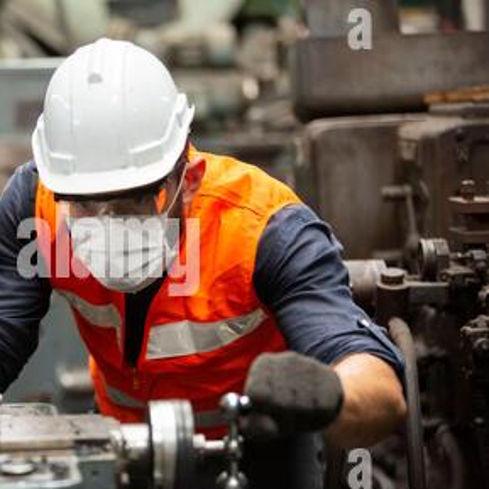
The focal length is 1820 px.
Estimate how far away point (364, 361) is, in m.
2.372
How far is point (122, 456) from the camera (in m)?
2.091
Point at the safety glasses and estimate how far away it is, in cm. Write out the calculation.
Location: (129, 200)
Edges: (61, 212), (181, 188)
Apparent span = sqrt((181 - 61)^2 + (212 - 188)^2) = 122 px
Real span ≈ 16.9 cm
Distance from the camera = focal length * real span / apparent span = 1820 * 16.9 / 122 = 252.1 cm
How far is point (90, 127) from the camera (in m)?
2.481
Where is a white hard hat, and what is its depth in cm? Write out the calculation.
Location: (110, 120)
Edges: (46, 186), (163, 65)
Apparent span = sqrt((163 - 46)^2 + (186 - 65)^2) = 168 px
Real span ≈ 23.2 cm
Distance from the camera = focal length * real span / apparent span = 1820 * 23.2 / 168 = 251.3 cm
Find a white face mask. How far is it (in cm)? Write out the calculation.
Location: (126, 247)
Edges: (73, 251), (178, 244)
Apparent span = sqrt((178 - 73)^2 + (251 - 244)^2) = 105 px
Real span ≈ 14.4 cm
Distance from the camera = focal length * real span / apparent span = 1820 * 14.4 / 105 = 249.6 cm
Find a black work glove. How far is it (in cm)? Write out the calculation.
Location: (290, 395)
Edges: (251, 403), (340, 384)
Apparent span = sqrt((340 - 251)^2 + (403 - 384)^2) = 91 px
Real span ≈ 10.7 cm
Distance from the camera = focal length * real span / apparent span = 1820 * 10.7 / 91 = 214.0 cm
